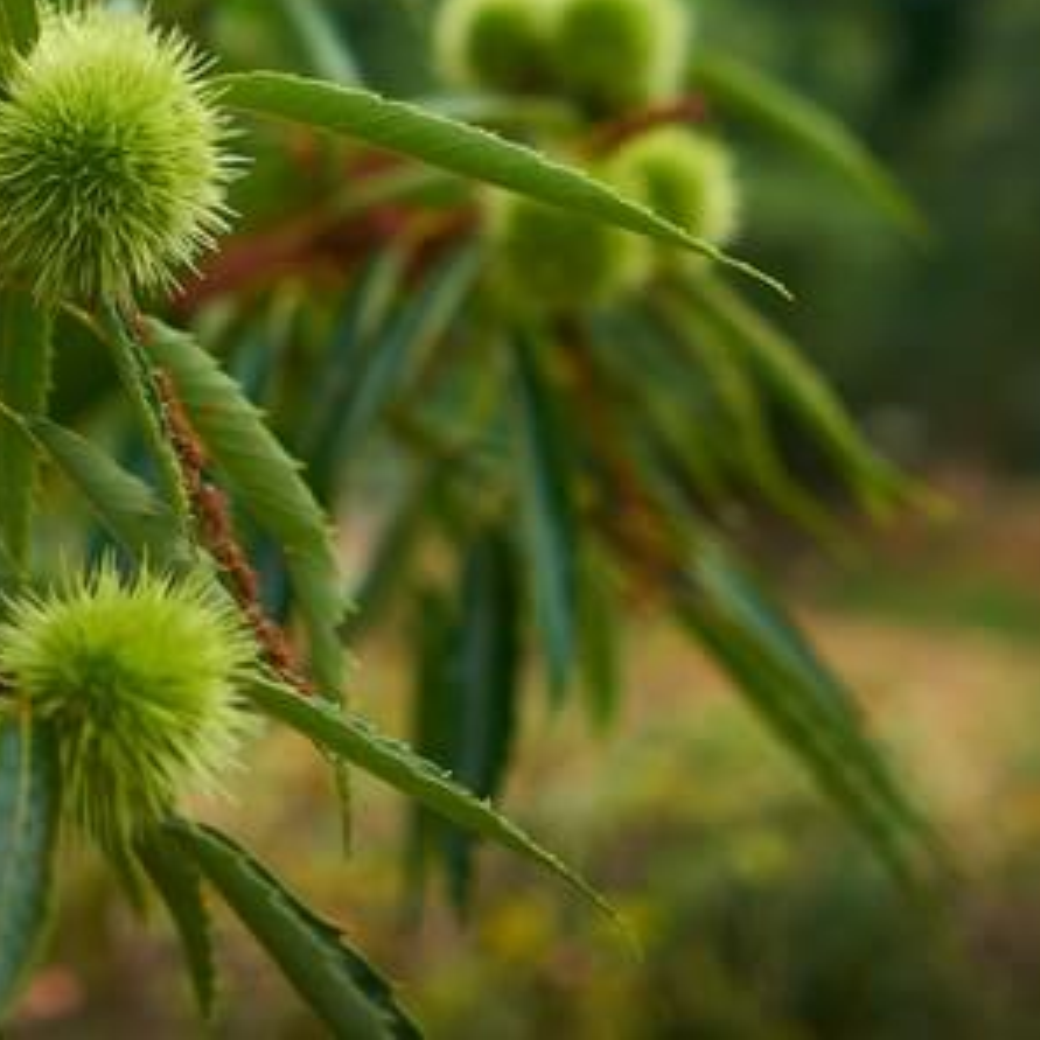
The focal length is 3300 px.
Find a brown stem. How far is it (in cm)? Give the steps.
Location: (215, 516)
Endpoints: (127, 313), (302, 691)
Span in pixels = sqrt((302 - 127)**2 + (691 - 313)**2) = 417 px
True span ~ 9.2 cm
Distance from the camera = focal length * true span / span in pixels = 3300 * 9.2 / 417 = 72.8 cm
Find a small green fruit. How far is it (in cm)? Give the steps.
Location: (103, 162)
Endpoints: (75, 299), (127, 15)
Span in pixels = sqrt((127 - 75)**2 + (299 - 15)**2) = 289 px
True span ~ 6.3 cm
Distance from the camera = focal length * true span / span in pixels = 3300 * 6.3 / 289 = 71.9 cm
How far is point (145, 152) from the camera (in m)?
0.725
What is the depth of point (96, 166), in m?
0.712
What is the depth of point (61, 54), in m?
0.725
